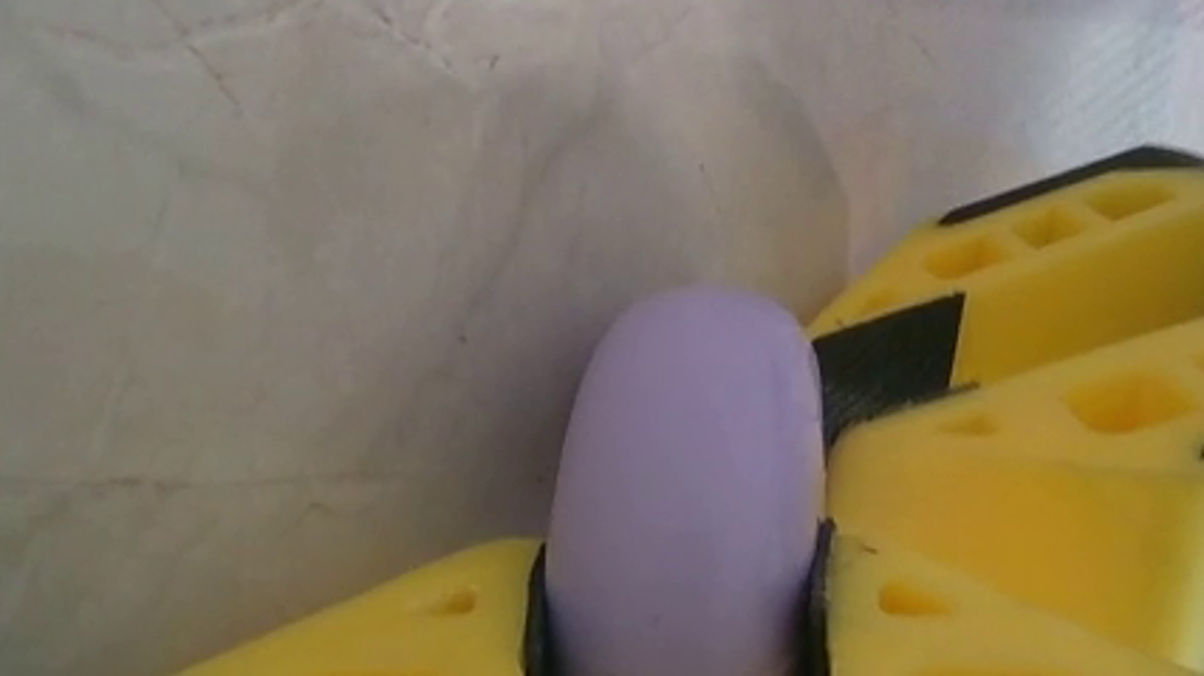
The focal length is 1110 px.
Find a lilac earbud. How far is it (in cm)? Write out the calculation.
Position in the image: (679, 550)
Edges: (546, 562), (805, 584)
Apparent span = √((805 − 546)² + (584 − 562)²) = 260 px
True span ≈ 1.8 cm
Distance from the camera = focal length × true span ÷ apparent span = 1110 × 1.8 ÷ 260 = 7.7 cm
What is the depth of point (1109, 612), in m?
0.096
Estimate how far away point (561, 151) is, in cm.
10.0
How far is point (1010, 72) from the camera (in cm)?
19.5
